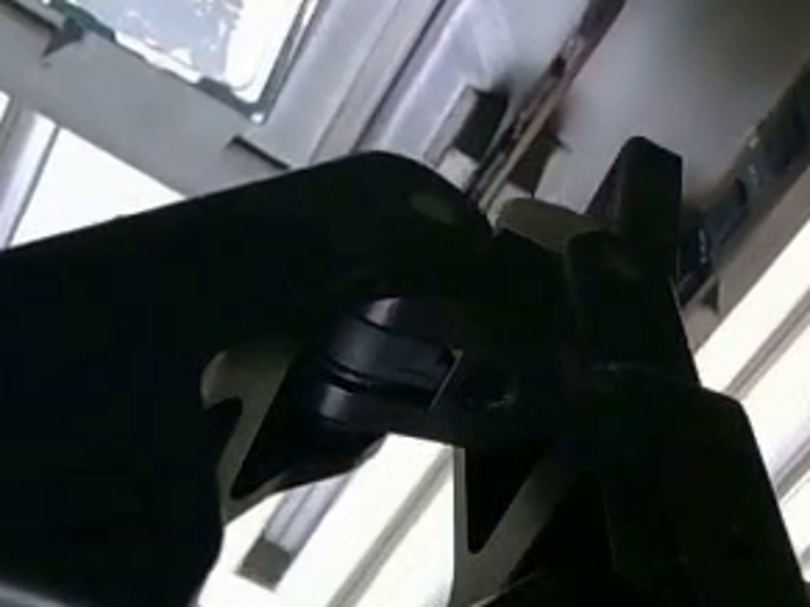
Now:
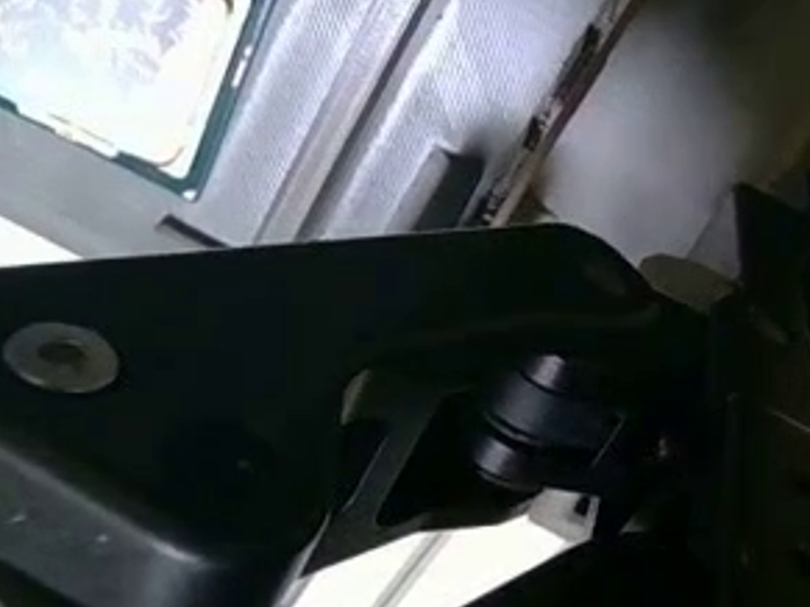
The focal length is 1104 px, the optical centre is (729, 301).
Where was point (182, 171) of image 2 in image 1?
[253, 95]
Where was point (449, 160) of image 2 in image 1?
[478, 96]
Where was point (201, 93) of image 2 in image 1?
[276, 27]
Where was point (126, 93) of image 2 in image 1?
[213, 25]
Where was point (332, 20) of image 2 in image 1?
out of view
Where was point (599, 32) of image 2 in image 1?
out of view
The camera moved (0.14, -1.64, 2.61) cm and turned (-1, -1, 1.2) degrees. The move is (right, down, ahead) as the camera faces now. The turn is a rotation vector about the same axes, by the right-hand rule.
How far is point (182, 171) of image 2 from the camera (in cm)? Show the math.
Match in image 1: (253, 95)
Lens distortion: small
With the camera's turn undone = (253, 95) rotated by (1, 1, -1.2) degrees = (270, 86)
Shift in x = 270 - 182 = 88 px
Pixels from centre = 270 - 729 = -459 px
Depth = (focal length * move right - pixels from centre * move ahead) / shift = (1104 * 0.14 - (-459) * 2.61) / 88 = (154.56 - (-1197.99)) / 88 = 1352.55 / 88 = 15.4 cm
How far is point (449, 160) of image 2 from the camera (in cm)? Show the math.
Match in image 1: (478, 96)
Lens distortion: small
With the camera's turn undone = (478, 96) rotated by (1, 1, -1.2) degrees = (493, 82)
Shift in y = 82 - 160 = -78 px
Pixels from centre = 82 - 301 = -219 px
Depth = (focal length * move down - pixels from centre * move ahead) / shift = (1104 * (-1.64) - (-219) * 2.61) / (-78) = (-1810.56 - (-571.59)) / (-78) = -1238.97 / (-78) = 15.9 cm
